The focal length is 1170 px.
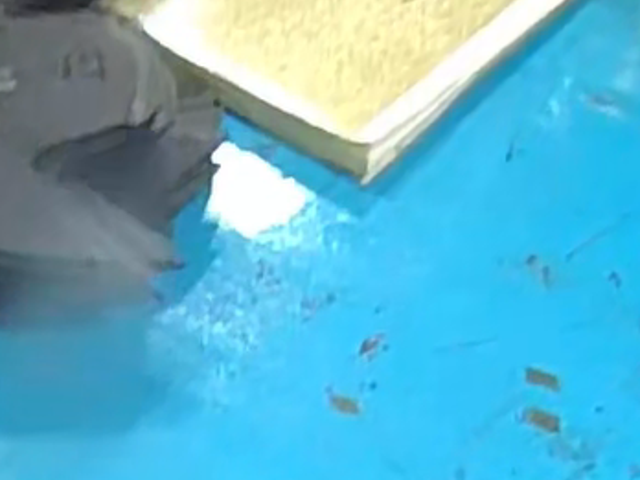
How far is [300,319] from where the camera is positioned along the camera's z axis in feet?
1.60

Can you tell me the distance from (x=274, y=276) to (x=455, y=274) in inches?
3.11

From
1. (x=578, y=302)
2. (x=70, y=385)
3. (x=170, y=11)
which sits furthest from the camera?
(x=170, y=11)

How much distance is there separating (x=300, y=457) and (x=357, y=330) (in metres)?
0.07

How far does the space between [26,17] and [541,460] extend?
29.3 cm

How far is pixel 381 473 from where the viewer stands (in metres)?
0.44

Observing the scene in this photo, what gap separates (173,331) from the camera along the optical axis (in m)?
0.47

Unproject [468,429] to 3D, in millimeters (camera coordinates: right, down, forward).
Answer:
(57, 74, 456)

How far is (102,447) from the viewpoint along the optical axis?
430 mm

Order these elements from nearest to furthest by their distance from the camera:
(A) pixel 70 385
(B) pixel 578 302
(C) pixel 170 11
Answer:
(A) pixel 70 385 < (B) pixel 578 302 < (C) pixel 170 11

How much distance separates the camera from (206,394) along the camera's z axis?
0.45 m

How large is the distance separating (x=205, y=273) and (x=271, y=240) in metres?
0.04

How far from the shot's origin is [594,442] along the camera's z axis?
1.503 ft

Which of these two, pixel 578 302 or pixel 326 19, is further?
pixel 326 19

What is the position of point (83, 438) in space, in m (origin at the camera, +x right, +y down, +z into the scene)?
(-0.088, 0.074, 0.431)

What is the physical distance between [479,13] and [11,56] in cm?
26.2

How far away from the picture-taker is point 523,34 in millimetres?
642

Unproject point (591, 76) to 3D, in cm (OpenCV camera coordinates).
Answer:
(14.3, -8.6, 63.2)

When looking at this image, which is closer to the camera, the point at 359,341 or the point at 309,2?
the point at 359,341

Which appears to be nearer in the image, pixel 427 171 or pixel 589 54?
pixel 427 171

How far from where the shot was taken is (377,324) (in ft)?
1.61

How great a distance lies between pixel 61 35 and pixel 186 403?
0.18 meters

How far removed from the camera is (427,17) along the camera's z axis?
63.3cm
